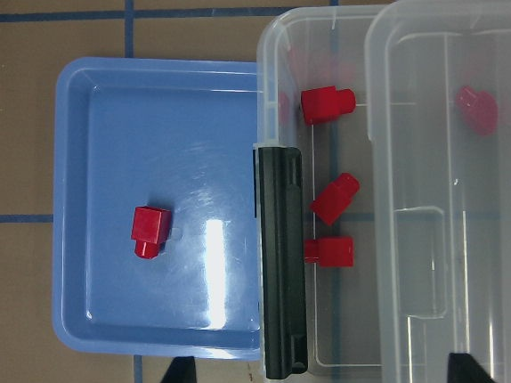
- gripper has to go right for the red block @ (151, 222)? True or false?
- false
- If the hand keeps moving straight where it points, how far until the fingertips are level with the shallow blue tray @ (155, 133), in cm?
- about 34.0 cm
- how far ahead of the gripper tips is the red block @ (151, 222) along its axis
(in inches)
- about 11.9 in
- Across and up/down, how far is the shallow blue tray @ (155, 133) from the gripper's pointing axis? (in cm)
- left 17.0 cm / up 11.7 cm
